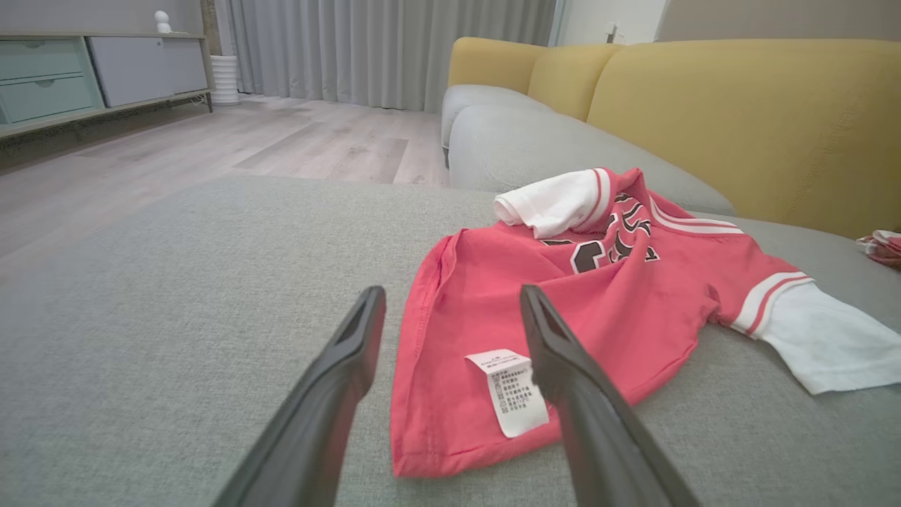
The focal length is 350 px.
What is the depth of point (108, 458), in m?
0.144
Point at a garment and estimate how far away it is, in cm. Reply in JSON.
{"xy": [643, 270], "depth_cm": 27.1}
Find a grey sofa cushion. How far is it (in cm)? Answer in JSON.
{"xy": [167, 328], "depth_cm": 20.5}
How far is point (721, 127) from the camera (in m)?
0.819
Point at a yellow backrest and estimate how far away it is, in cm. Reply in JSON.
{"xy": [567, 69], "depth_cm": 184.2}
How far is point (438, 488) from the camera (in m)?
0.152
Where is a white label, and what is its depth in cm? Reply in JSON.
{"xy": [517, 398], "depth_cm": 17.4}
